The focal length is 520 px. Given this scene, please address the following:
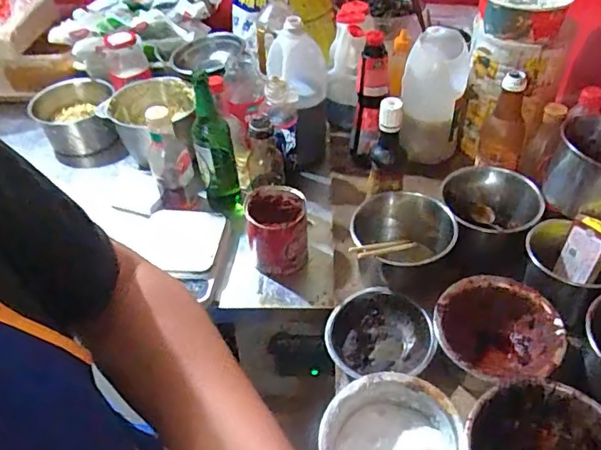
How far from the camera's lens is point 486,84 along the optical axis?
3.100 ft

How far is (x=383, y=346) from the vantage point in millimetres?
756

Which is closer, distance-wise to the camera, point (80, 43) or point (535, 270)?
point (535, 270)

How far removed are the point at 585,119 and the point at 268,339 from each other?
0.65m

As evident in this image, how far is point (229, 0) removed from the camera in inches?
50.61

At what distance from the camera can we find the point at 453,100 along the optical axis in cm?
97.2

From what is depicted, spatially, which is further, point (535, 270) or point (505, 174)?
point (505, 174)

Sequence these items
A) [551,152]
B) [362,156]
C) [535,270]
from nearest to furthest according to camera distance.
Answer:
1. [535,270]
2. [551,152]
3. [362,156]

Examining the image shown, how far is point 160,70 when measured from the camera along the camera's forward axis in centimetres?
113.2

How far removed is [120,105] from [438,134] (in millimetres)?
639

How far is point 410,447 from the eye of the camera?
2.077 feet

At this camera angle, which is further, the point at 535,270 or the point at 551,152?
the point at 551,152

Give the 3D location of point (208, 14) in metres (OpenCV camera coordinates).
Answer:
(-0.233, -0.535, 1.330)

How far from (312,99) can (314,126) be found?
20.8 cm

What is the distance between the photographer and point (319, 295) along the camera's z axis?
0.85 meters

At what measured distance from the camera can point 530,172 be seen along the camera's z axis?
85.5 cm

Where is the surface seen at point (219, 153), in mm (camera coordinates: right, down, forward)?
(-148, -131, 959)

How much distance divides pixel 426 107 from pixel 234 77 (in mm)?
379

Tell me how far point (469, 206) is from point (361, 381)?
413mm

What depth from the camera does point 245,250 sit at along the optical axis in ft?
3.11

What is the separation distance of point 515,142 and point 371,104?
0.866 ft

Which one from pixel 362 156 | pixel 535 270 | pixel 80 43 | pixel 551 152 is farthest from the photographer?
pixel 80 43

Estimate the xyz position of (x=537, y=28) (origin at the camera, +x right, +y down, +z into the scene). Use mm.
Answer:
(408, -340, 877)
